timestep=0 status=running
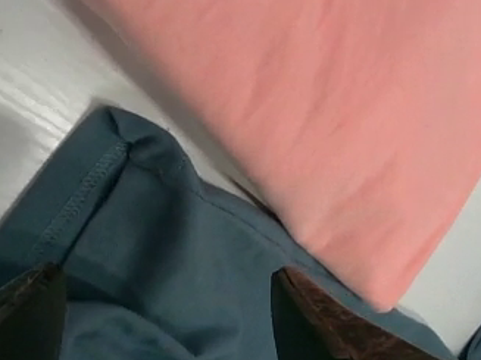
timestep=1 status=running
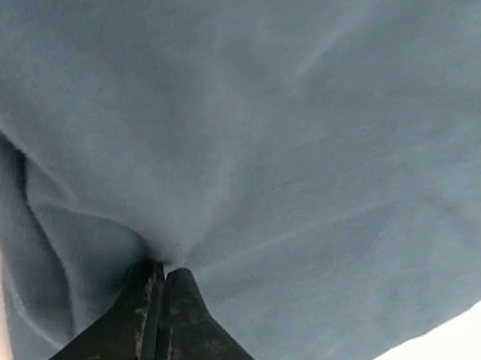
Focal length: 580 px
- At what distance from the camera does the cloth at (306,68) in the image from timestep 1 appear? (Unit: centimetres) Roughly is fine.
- 12 cm.
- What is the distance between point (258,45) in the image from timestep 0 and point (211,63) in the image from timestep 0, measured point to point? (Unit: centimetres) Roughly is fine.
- 2 cm.
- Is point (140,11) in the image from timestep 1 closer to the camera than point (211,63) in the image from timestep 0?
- Yes.
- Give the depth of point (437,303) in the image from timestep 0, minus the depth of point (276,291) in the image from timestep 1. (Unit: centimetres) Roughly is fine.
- 23 cm.
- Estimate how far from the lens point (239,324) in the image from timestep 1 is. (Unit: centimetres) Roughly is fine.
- 17 cm.
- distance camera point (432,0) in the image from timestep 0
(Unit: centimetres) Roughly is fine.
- 24 cm.
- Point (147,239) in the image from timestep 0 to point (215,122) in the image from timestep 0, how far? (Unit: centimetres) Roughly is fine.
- 5 cm.
